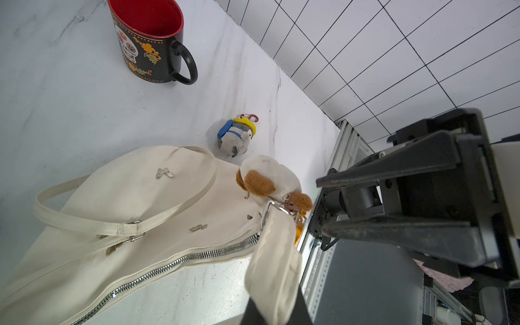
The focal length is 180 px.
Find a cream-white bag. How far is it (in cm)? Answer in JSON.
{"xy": [165, 186], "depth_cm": 31.2}
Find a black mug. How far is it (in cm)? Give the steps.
Location: (149, 22)
Opposite edges: (121, 49), (182, 33)
Size in the image = sqrt((182 - 121)^2 + (49 - 33)^2) = 63 px
Real size ≈ 10.7 cm
Distance = focal length * real size / size in the image = 180 * 10.7 / 63 = 30.6 cm
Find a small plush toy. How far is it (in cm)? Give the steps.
Location: (235, 134)
Opposite edges: (225, 153), (245, 117)
Size in the image = sqrt((245 - 225)^2 + (153 - 117)^2) = 41 px
Real size ≈ 9.1 cm
Distance = focal length * real size / size in the image = 180 * 9.1 / 41 = 40.0 cm
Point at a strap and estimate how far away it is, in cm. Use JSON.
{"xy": [62, 220], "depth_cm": 23.9}
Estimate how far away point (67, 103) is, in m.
0.294
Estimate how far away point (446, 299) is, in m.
0.627
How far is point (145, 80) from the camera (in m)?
0.360
